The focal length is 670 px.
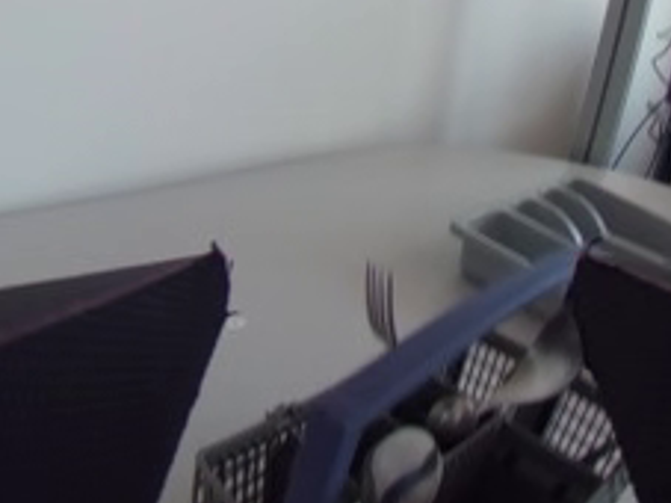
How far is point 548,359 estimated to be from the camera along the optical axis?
0.36 m

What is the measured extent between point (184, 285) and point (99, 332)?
20mm

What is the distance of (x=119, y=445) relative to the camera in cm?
7.4

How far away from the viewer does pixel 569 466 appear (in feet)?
1.14

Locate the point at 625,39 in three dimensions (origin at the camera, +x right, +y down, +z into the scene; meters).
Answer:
(0.486, -0.340, 1.005)

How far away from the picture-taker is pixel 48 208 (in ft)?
2.34

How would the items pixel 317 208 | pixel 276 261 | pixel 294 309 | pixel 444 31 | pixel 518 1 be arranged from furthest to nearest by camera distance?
pixel 518 1
pixel 444 31
pixel 317 208
pixel 276 261
pixel 294 309

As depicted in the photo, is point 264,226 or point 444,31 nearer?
point 264,226

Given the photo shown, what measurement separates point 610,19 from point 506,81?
0.27 metres

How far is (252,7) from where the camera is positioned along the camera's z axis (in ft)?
2.60

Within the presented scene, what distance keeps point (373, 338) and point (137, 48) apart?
41.3cm

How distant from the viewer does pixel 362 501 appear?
29.1cm

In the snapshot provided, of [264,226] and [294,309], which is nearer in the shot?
[294,309]

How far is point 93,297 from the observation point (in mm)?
70

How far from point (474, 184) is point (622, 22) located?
0.39 metres

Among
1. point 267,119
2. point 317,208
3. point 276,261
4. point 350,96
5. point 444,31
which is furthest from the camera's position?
point 444,31

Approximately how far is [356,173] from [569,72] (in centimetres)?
73.1

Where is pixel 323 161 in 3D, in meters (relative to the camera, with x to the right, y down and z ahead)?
(-0.017, -0.129, 0.957)

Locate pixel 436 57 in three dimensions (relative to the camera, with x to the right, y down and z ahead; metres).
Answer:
(0.166, -0.318, 1.067)

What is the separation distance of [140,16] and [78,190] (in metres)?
0.22

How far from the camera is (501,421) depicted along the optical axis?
1.196 feet

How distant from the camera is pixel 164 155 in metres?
0.81

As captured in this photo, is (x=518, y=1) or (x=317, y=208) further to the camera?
(x=518, y=1)
